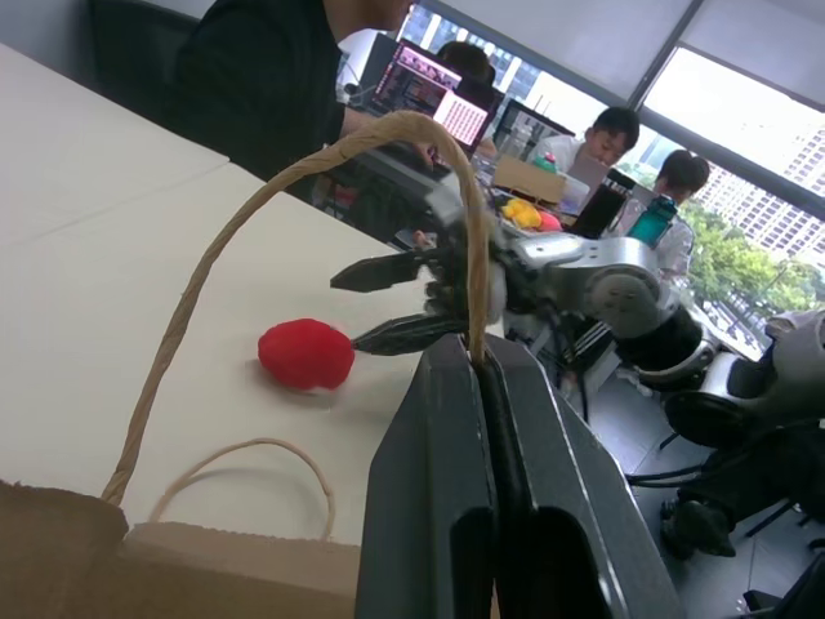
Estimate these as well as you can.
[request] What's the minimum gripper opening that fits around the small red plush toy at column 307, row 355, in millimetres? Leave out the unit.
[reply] 67
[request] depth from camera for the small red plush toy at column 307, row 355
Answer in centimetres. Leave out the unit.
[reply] 35.6
